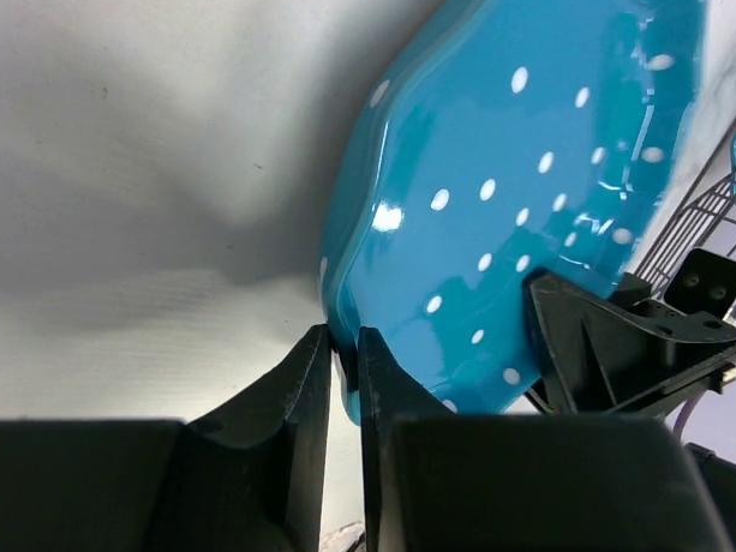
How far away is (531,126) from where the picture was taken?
166 millimetres

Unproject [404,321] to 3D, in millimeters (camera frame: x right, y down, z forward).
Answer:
(14, 17, 179)

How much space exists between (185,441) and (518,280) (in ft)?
0.65

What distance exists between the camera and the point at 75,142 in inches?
3.65

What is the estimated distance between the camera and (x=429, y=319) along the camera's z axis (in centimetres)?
18.9

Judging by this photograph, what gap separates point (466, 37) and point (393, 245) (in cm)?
6.5

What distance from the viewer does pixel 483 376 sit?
8.95 inches

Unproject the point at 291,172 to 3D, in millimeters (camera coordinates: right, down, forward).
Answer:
(-22, -29, 132)

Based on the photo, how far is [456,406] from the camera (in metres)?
0.22

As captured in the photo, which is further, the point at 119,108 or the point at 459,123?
the point at 459,123

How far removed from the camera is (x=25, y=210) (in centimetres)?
9.5

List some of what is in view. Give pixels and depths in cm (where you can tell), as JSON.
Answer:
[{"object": "plate", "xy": [525, 189], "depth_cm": 18.5}, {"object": "rack wires", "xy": [711, 219]}]

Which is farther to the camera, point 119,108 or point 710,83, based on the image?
point 710,83

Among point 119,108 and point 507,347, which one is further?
point 507,347

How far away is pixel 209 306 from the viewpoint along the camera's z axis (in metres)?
0.14

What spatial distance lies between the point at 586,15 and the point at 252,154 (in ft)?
0.39

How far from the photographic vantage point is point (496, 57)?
138 millimetres

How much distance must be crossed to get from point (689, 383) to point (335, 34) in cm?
23.7
